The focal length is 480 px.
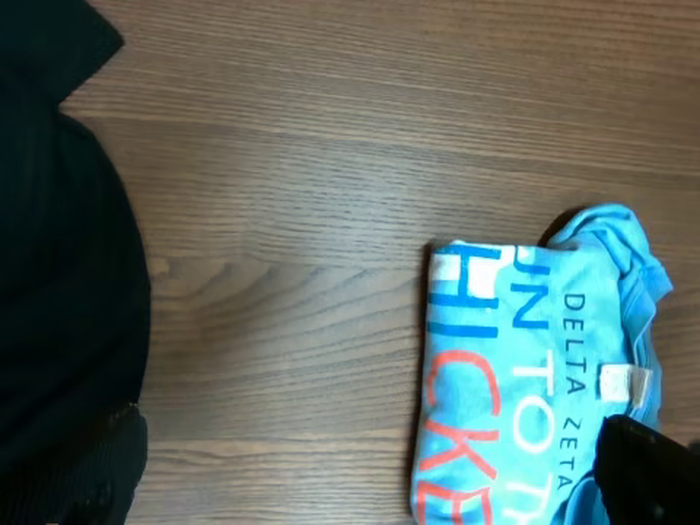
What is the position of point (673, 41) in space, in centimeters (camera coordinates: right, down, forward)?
(27.3, -18.7, 38.2)

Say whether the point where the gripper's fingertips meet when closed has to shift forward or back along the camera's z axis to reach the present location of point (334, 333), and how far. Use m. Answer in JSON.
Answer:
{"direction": "forward", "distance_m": 0.246}

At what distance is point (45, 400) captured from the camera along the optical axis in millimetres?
299

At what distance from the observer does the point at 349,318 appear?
0.342 m

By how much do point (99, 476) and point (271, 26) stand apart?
30.6cm

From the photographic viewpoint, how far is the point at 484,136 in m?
0.354

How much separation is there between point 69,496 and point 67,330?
25.9 centimetres

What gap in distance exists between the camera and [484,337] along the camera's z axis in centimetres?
32.1

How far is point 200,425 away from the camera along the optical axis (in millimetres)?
327

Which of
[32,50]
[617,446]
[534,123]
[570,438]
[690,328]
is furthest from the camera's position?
[690,328]

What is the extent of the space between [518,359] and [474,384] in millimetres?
35

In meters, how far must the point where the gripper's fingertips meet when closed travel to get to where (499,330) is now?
0.249

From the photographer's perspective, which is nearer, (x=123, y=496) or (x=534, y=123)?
(x=123, y=496)

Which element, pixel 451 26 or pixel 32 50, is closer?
pixel 32 50

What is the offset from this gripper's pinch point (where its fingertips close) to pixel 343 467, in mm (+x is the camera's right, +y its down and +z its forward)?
(-9, 117, 254)

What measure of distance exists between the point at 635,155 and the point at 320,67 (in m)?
0.268

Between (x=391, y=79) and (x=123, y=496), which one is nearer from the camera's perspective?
(x=123, y=496)

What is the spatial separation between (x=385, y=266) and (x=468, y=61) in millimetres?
164

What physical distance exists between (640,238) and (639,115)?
107 mm

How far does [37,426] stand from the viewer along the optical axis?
298mm

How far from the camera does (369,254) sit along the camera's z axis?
1.124 ft

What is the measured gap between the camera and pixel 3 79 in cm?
28.2

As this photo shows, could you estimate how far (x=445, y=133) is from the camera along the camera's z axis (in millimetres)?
348

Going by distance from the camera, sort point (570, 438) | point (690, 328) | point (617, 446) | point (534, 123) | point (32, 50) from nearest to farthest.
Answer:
1. point (617, 446)
2. point (32, 50)
3. point (570, 438)
4. point (534, 123)
5. point (690, 328)

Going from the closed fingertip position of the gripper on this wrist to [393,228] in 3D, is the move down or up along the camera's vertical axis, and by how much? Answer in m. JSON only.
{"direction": "up", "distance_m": 0.059}

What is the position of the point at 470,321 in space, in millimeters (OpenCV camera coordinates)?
(83, 41, 323)

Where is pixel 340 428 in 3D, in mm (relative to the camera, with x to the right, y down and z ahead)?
(-6, 121, 346)
